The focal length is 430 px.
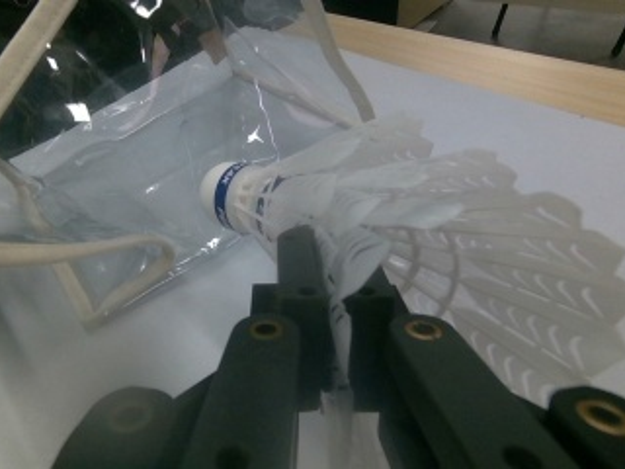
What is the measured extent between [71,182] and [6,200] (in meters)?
0.063

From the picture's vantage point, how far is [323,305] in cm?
8.1

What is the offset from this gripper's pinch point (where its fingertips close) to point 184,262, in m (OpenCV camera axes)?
(-0.086, 0.010, 0.164)

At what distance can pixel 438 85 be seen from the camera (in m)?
0.364

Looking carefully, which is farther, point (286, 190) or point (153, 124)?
point (153, 124)

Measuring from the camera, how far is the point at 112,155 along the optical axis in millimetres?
379

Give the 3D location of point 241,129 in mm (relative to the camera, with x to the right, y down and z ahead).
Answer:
(-63, -91, 364)

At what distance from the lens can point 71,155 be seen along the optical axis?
0.392 meters

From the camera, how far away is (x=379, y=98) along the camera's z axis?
364 mm

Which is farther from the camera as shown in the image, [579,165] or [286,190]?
[579,165]

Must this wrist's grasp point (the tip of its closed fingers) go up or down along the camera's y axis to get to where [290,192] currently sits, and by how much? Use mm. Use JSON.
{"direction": "up", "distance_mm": 23}

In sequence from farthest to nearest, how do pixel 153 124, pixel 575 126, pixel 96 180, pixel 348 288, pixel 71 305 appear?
pixel 153 124 > pixel 96 180 > pixel 575 126 > pixel 71 305 > pixel 348 288

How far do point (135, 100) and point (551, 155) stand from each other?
1.223 feet

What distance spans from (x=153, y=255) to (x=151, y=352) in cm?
6.5

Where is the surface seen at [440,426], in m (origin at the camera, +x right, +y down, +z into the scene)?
(0.016, 0.024, 0.055)

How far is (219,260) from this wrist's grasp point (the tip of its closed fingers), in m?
0.172

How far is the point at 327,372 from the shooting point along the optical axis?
8.3 cm

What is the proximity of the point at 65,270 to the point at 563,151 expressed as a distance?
0.342 m

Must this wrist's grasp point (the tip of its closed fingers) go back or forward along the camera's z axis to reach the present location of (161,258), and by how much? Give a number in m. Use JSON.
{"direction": "forward", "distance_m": 0.150}

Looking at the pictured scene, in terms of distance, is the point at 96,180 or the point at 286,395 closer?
the point at 286,395

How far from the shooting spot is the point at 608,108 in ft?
1.113

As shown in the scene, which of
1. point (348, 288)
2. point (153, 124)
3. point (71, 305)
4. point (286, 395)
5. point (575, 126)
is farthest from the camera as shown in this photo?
point (153, 124)

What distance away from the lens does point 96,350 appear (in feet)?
0.795

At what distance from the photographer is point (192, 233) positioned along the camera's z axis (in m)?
0.288

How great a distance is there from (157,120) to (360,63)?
0.205 metres

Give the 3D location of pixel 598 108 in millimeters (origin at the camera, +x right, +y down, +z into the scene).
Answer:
(218, -97, 341)

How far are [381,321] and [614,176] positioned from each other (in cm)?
25.3
